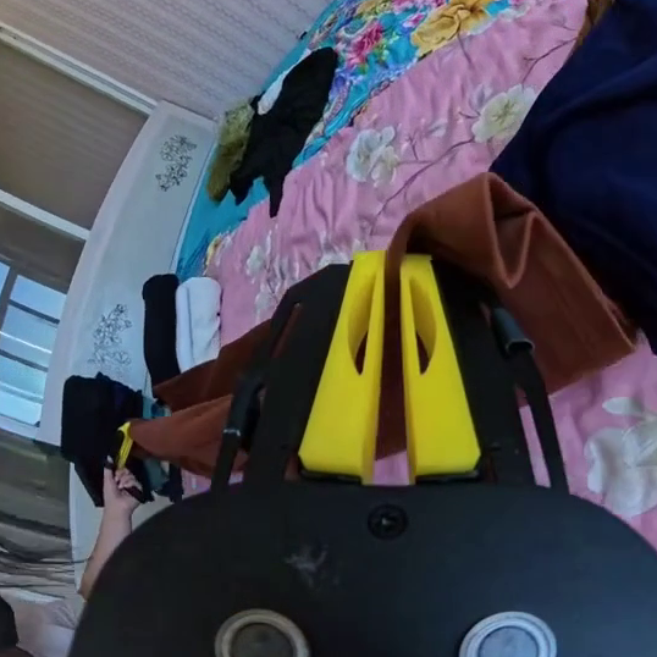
> Check which of the surface at 556,522 and the surface at 265,77 is farther from the camera.
(1) the surface at 265,77
(2) the surface at 556,522
1
> How far from the camera would you say the surface at 86,327 is?
(1) 2.521 m
(2) 1.238 m
2
> Tell which is farther away: the surface at 265,226 or the surface at 480,64.
(1) the surface at 265,226
(2) the surface at 480,64
1
> Which one is less deep in the scene, the surface at 330,191 or the surface at 435,141?
(1) the surface at 435,141
(2) the surface at 330,191
1
> How far from the surface at 265,226 is the surface at 480,64?
(1) 0.573 m
(2) 1.115 m
1
> Quick check: how far is the surface at 86,327 from the surface at 265,77?
(1) 0.889 m
(2) 1.436 m
2
